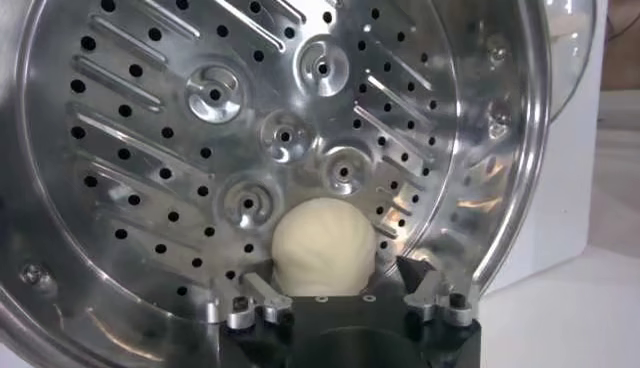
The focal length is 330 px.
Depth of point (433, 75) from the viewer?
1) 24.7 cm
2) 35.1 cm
1)
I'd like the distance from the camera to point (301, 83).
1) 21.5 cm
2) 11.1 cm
1)
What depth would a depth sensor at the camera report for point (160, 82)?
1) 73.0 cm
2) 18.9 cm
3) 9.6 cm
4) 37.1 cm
2)
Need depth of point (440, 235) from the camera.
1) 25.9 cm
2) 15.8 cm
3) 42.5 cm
1)
